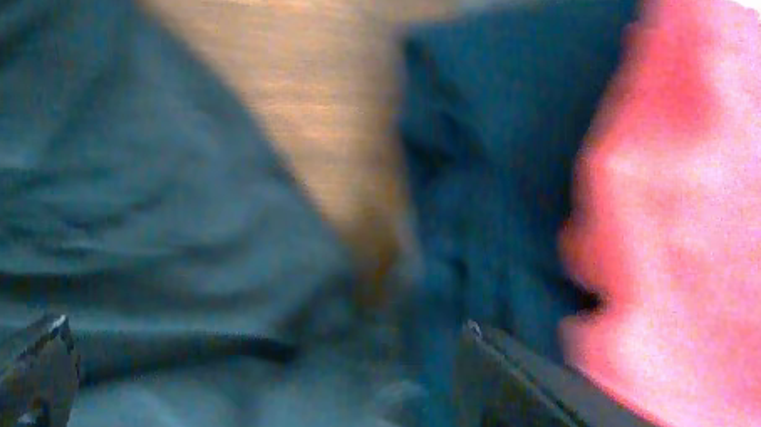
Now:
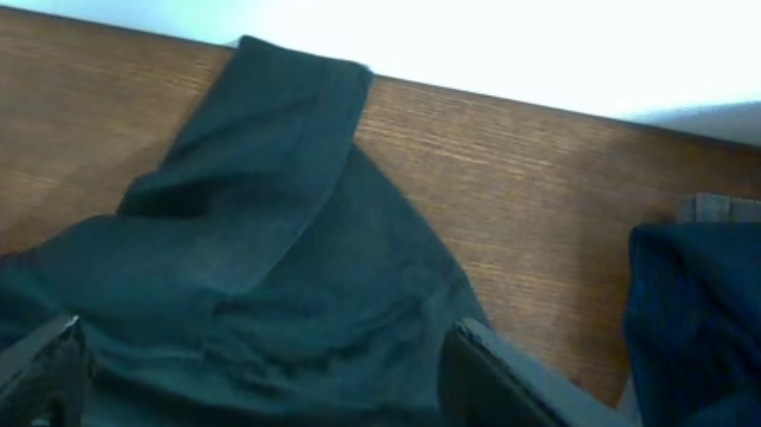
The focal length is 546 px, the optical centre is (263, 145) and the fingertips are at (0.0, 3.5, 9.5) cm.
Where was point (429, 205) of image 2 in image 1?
[221, 52]
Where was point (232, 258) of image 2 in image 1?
[20, 136]
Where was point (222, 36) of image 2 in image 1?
out of view
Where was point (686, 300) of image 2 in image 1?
[429, 95]
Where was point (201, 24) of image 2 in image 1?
out of view
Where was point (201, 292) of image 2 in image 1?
out of view
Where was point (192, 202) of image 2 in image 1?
out of view
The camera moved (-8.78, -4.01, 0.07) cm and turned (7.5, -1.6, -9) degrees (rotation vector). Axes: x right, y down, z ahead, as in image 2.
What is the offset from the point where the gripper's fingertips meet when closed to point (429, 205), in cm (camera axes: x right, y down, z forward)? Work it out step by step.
Match in image 1: (221, 52)
Lens distortion: small
Without the rotation = (221, 52) rotated by (-7.5, 1.6, 9) degrees = (246, 120)
Shift in x = 246 - 429 = -183 px
Pixels from centre = 246 - 263 = -17 px
Depth = (focal length * move right - pixels from centre * move ahead) / shift = (546 * (-8.78) - (-17) * 0.07) / (-183) = (-4793.88 - (-1.19)) / (-183) = -4792.69 / (-183) = 26.2 cm
Right of the camera = (x - centre x) * depth / focal length = (429 - 263) * 26.2 / 546 = 8.0 cm
Down from the camera = (y - centre y) * depth / focal length = (205 - 145) * 26.2 / 546 = 2.9 cm
From the fingertips = (right, down, depth) - fingertips = (8.0, 2.9, 26.2) - (0.0, 3.5, 9.5) = (8.0, -0.6, 16.7) cm
Between the fingers? no
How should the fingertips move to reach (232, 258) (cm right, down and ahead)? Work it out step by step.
Match in image 1: (20, 136)
Lens distortion: small
Without the rotation = (20, 136) rotated by (-7.5, 1.6, 9) degrees = (36, 171)
Shift in x = 36 - 232 = -196 px
Pixels from centre = 36 - 263 = -227 px
Depth = (focal length * move right - pixels from centre * move ahead) / shift = (546 * (-8.78) - (-227) * 0.07) / (-196) = (-4793.88 - (-15.89)) / (-196) = -4777.99 / (-196) = 24.4 cm
Right of the camera = (x - centre x) * depth / focal length = (232 - 263) * 24.4 / 546 = -1.4 cm
Down from the camera = (y - centre y) * depth / focal length = (258 - 145) * 24.4 / 546 = 5.0 cm
From the fingertips = (right, down, depth) - fingertips = (-1.4, 5.0, 24.4) - (0.0, 3.5, 9.5) = (-1.4, 1.5, 14.9) cm
Between the fingers? no
